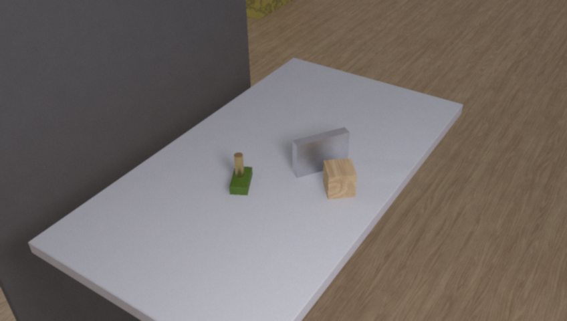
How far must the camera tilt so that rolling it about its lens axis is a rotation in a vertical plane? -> 36°.
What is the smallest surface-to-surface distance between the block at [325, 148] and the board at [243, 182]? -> 85 mm.
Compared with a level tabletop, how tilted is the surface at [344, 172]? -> 1°.
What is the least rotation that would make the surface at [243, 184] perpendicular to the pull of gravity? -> 1°.
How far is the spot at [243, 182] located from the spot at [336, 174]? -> 190 mm.
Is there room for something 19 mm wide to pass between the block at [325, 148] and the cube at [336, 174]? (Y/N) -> Y.
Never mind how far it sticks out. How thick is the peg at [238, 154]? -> 18 mm.
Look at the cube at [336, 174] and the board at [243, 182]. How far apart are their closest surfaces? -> 149 mm.
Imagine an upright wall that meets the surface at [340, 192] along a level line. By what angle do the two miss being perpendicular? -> 90°.
